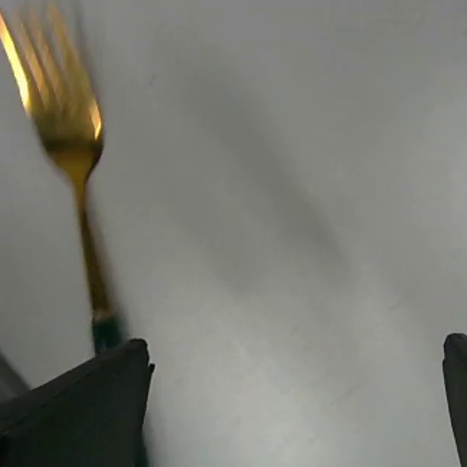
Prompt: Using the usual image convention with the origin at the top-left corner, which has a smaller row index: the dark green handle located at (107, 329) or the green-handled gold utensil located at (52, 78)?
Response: The green-handled gold utensil.

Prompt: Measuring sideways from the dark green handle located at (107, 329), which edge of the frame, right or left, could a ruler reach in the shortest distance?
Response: Left.

